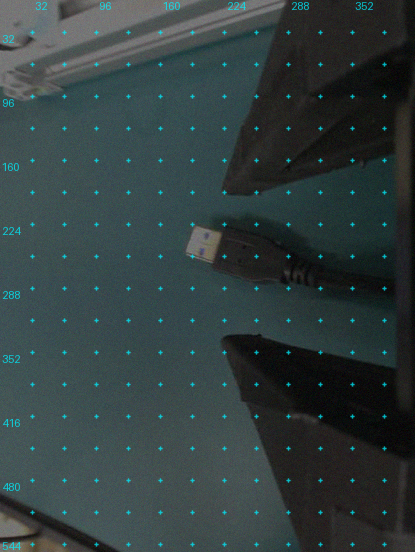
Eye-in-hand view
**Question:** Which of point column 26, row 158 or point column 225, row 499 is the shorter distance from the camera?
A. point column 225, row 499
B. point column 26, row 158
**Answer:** A. point column 225, row 499

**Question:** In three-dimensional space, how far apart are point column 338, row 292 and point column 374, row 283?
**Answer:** 13 millimeters

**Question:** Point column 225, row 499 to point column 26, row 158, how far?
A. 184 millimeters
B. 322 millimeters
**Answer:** A. 184 millimeters

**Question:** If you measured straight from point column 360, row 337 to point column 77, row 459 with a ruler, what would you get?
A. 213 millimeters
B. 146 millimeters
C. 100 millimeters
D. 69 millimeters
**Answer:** B. 146 millimeters

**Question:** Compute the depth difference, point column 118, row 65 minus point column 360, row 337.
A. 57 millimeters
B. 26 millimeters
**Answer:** A. 57 millimeters

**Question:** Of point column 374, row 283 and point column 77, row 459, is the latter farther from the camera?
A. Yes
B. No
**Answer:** A. Yes

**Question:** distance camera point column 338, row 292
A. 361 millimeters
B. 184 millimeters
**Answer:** B. 184 millimeters

